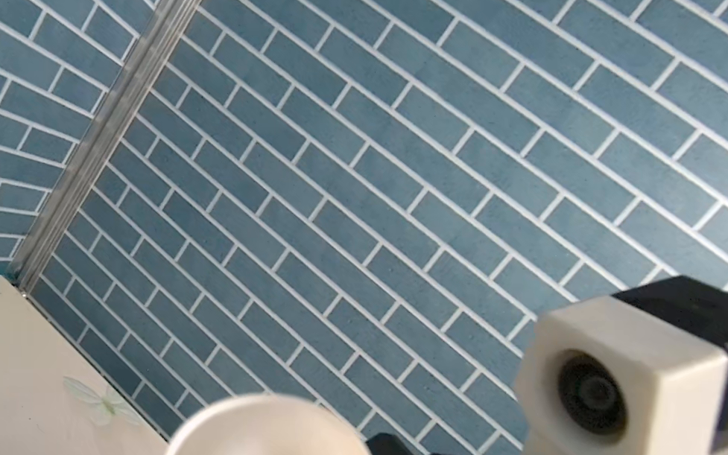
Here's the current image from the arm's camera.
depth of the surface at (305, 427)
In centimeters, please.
5.9
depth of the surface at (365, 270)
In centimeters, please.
67.2
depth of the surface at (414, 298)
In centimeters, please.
66.3
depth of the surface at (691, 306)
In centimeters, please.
13.1
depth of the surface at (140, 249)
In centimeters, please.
70.1
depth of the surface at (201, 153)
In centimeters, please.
70.4
